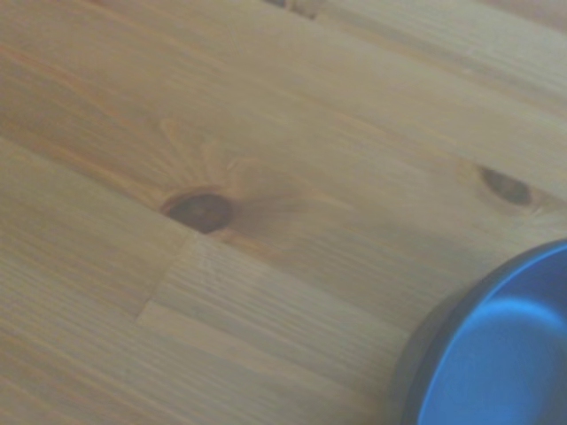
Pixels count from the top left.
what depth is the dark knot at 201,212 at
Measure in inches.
9.7 inches.
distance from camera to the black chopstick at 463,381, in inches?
Not found.
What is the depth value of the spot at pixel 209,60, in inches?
11.2 inches.
